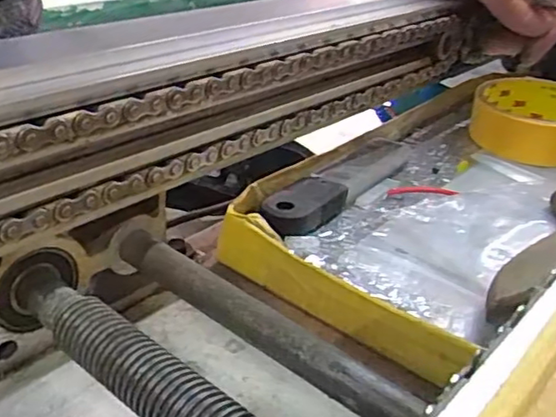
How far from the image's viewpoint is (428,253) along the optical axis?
29.4cm

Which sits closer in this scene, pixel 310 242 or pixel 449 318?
pixel 449 318

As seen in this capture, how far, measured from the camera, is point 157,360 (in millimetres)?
197

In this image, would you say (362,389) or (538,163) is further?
(538,163)

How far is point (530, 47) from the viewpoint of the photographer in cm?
40.0

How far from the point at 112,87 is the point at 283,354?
0.11 m

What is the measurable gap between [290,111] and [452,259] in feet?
0.34

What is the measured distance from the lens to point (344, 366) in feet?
0.67

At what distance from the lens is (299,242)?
29.2cm

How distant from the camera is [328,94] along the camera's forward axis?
316 mm

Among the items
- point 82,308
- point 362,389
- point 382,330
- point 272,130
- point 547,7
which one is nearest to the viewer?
point 362,389

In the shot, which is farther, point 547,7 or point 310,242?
point 547,7

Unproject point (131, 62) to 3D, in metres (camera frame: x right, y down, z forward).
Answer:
(-0.052, -0.052, 0.227)

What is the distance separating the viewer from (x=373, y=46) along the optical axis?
1.066ft

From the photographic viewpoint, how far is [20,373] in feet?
0.79

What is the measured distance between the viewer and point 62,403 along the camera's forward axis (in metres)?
0.23

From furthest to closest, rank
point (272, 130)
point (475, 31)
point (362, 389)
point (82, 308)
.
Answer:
point (475, 31) → point (272, 130) → point (82, 308) → point (362, 389)

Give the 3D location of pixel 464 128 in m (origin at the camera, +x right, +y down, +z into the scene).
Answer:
(0.134, -0.057, 0.453)

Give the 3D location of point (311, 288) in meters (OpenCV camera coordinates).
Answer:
(0.014, 0.033, 0.261)

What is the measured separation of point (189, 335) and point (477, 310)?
4.69 inches

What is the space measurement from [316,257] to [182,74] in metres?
0.10

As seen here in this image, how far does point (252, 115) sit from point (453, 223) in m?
0.11
